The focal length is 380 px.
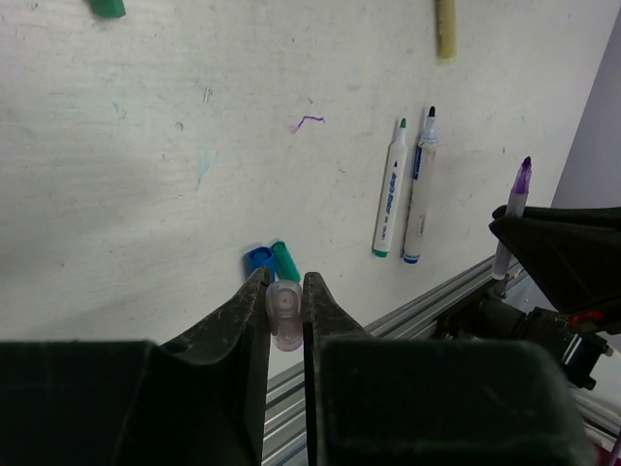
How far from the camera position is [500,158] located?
1.423 ft

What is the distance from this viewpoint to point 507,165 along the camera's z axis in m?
0.457

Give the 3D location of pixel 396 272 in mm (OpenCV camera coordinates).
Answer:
(89, 34, 364)

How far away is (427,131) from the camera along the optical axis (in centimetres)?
30.0

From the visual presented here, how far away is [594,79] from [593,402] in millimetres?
549

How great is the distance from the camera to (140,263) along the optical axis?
0.186 metres

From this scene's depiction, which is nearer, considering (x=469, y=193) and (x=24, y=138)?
(x=24, y=138)

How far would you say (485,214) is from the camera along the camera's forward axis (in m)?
0.463

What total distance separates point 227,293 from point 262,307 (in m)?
0.127

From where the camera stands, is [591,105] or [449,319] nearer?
[449,319]

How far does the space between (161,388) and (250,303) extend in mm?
63

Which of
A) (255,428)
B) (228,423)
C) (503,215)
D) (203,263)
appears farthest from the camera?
(503,215)

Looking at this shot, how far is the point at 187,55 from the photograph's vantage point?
0.166m

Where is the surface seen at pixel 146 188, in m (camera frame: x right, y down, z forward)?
(-0.072, -0.022, 0.175)

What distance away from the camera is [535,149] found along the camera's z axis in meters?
0.502

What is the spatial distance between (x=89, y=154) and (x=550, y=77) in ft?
1.679

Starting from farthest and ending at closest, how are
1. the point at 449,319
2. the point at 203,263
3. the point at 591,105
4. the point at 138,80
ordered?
the point at 591,105, the point at 449,319, the point at 203,263, the point at 138,80

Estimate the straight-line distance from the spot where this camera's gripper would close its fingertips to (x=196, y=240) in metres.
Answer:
0.075

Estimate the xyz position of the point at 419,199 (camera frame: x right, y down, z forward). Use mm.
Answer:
(99, -32, 324)

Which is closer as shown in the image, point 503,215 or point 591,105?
point 503,215

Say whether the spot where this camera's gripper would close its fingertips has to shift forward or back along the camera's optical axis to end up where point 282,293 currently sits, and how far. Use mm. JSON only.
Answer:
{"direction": "back", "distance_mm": 28}

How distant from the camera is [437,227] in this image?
15.24 inches

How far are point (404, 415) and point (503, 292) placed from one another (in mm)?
661

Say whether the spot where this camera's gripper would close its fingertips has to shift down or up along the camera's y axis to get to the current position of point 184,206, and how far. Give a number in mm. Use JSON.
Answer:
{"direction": "up", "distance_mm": 32}

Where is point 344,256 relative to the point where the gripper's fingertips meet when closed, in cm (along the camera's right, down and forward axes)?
(3.8, -0.1, 14.9)

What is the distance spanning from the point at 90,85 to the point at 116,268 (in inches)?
3.16

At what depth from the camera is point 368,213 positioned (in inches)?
11.75
